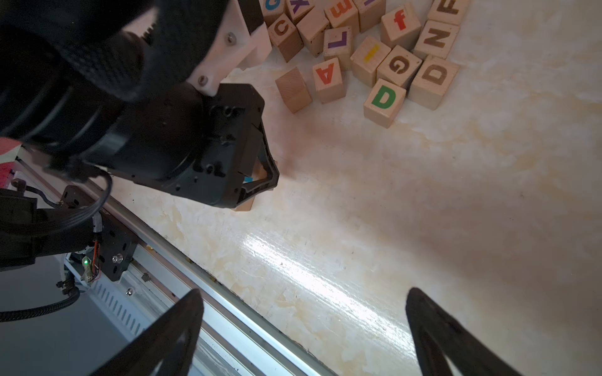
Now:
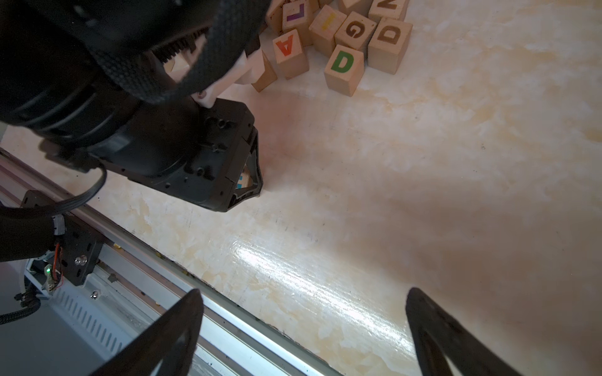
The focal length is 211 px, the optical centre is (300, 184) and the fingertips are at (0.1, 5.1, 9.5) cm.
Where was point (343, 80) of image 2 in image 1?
[383, 116]
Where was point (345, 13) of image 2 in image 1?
[389, 46]
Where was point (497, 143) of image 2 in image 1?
[537, 193]
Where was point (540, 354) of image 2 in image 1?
out of view
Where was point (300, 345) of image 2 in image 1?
[324, 364]
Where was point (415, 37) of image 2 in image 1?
[459, 73]
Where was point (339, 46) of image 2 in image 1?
[381, 81]
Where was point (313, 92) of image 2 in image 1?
[348, 119]
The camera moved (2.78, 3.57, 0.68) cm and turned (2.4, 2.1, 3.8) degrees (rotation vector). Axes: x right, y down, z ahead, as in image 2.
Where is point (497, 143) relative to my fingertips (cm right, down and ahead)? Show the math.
Match in image 1: (537, 193)
Lens distortion: small
With the camera's turn undone = (537, 193) rotated by (-2.4, -2.1, -3.8) degrees = (521, 186)
Disparity in y = 186 - 143 = 43 px
Pixels from centre = 186 - 184 = 2 px
Depth = (focal length * move down - pixels from centre * move ahead) / disparity = (211 * 3.57 - 2 * 0.68) / 43 = (753.27 - 1.36) / 43 = 751.91 / 43 = 17.5 cm
Right of the camera ~ 16.4 cm
Down from the camera ~ -3.1 cm
From the fingertips = (right, down, depth) - fingertips = (16.4, -3.1, 17.5) - (0.1, 5.1, 9.5) = (16.3, -8.2, 8.0) cm
Between the fingers? no
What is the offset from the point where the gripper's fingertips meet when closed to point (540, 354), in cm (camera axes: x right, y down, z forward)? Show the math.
Match in image 1: out of view, so can't triangulate
Depth ~ 15.8 cm
Right of the camera ~ 18.0 cm
Down from the camera ~ 11.9 cm
From the fingertips = (right, down, depth) - fingertips = (18.0, 11.9, 15.8) - (0.1, 5.1, 9.5) = (17.9, 6.8, 6.3) cm
Between the fingers? no
